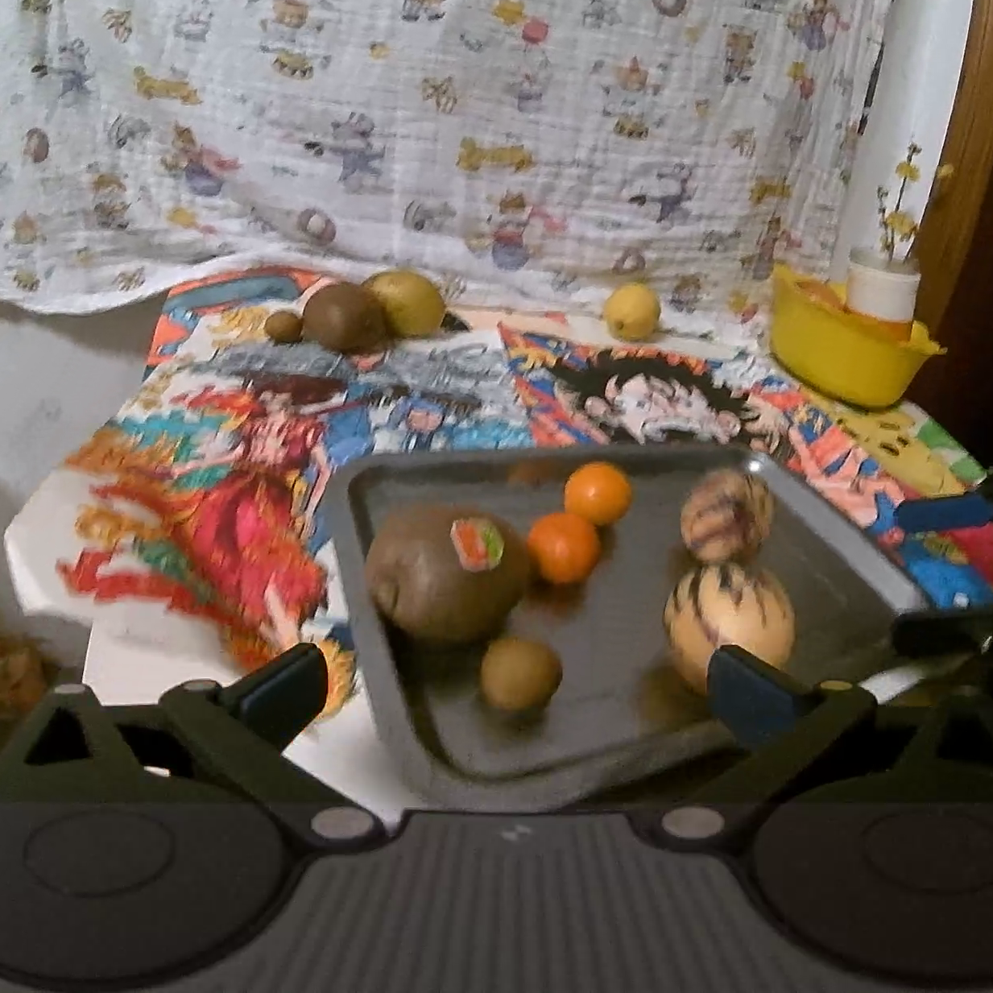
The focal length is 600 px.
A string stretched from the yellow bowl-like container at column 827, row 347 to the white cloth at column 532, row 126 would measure three hundred sixty-one millimetres.
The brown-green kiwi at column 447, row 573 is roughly fifty-eight millimetres across.
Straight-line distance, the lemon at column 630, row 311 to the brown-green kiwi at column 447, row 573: four hundred twenty-two millimetres.
